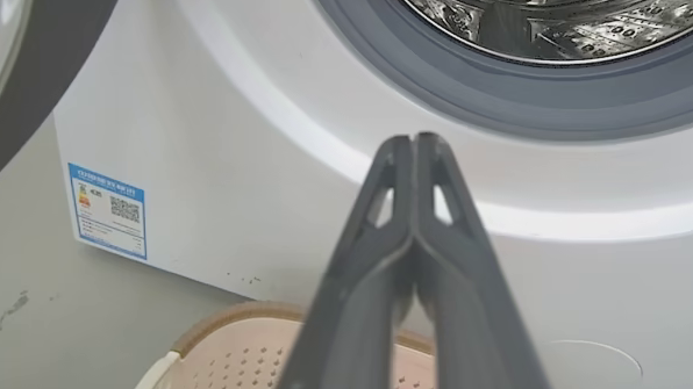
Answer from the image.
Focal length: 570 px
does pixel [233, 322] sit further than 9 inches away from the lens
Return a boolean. True
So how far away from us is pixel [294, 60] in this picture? 15.6 inches
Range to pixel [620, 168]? 15.1 inches
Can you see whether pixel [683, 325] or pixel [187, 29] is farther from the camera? Pixel [683, 325]
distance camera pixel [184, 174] 19.0 inches
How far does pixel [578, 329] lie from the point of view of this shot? 19.5 inches
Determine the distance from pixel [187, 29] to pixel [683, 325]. 17.5 inches
